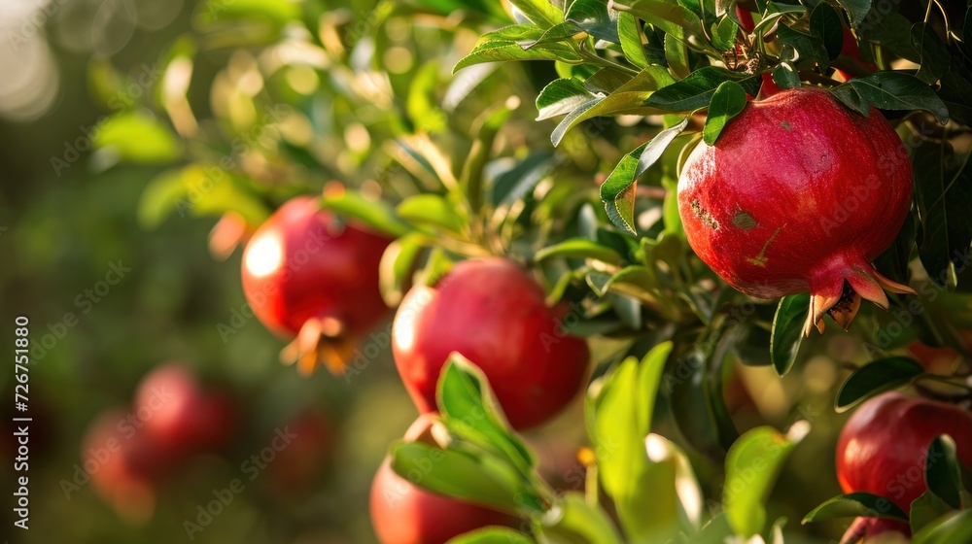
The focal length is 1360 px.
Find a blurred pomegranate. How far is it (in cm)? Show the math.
Position in the image: (314, 282)
Endpoints: (291, 200), (339, 371)
Size in pixels = √((339 - 291)² + (371 - 200)²) = 178 px
Physical size ≈ 10.9 cm
Distance = focal length · physical size / size in pixels = 1360 · 10.9 / 178 = 83.3 cm
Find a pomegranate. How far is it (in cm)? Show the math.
Position in the image: (799, 202)
Endpoints: (688, 157), (914, 291)
Size in pixels = √((914 - 688)² + (291 - 157)²) = 263 px
Physical size ≈ 9.2 cm
Distance = focal length · physical size / size in pixels = 1360 · 9.2 / 263 = 47.6 cm
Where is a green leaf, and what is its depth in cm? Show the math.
Position in the image: (465, 477)
Endpoints: (391, 454), (540, 500)
Size in pixels = √((540 - 391)² + (500 - 454)²) = 156 px
Physical size ≈ 6.8 cm
Distance = focal length · physical size / size in pixels = 1360 · 6.8 / 156 = 59.3 cm
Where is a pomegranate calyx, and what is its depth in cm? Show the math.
Position in the image: (848, 292)
Endpoints: (807, 315), (907, 286)
Size in pixels = √((907 - 807)² + (315 - 286)²) = 104 px
Physical size ≈ 3.7 cm
Distance = focal length · physical size / size in pixels = 1360 · 3.7 / 104 = 48.4 cm
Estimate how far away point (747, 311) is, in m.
0.642
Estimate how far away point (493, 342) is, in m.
0.700
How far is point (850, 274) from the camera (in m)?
0.479
